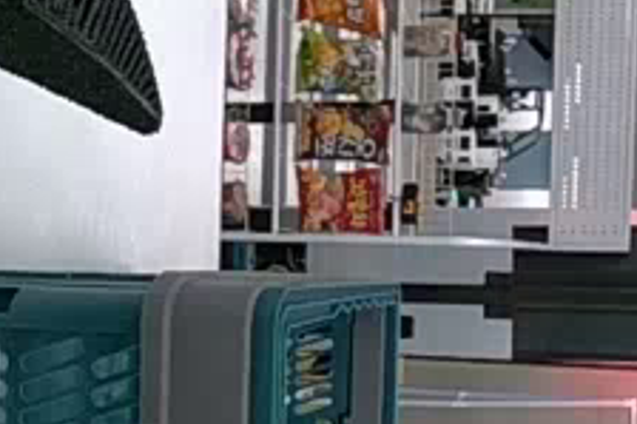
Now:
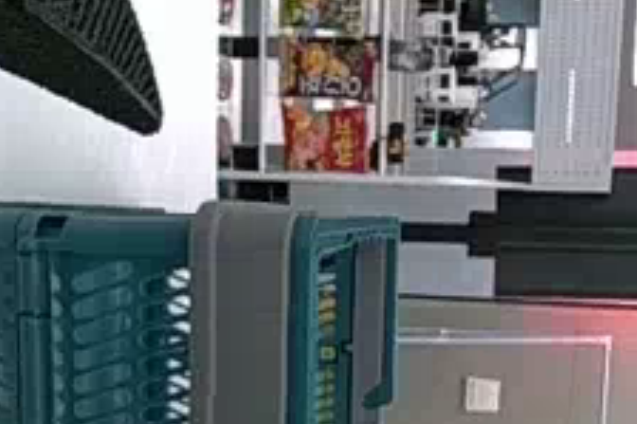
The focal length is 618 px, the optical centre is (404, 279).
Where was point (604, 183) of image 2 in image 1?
[623, 242]
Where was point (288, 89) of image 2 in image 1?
[303, 152]
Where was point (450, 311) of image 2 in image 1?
[473, 373]
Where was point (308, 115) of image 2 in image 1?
[323, 177]
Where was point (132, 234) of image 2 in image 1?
[83, 309]
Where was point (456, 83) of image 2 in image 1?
[476, 145]
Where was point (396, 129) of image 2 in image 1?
[410, 190]
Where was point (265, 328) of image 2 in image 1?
[224, 414]
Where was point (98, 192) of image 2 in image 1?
[86, 258]
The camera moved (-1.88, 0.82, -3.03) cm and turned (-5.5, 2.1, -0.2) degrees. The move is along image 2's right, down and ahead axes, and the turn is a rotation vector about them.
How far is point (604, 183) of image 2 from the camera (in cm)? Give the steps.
Match in image 1: (623, 242)
Lens distortion: small
Corrected for the turn = (623, 242) rotated by (5.5, -2.1, 0.2) degrees = (600, 183)
Shift in x = 600 − 604 = -4 px, too small to triangulate
Depth ≈ 153.7 cm
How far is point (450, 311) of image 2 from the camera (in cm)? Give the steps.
Match in image 1: (473, 373)
Lens distortion: small
Corrected for the turn = (473, 373) rotated by (5.5, -2.1, 0.2) degrees = (449, 313)
Shift in y = 313 − 311 = 2 px, too small to triangulate
Depth ≈ 232.3 cm
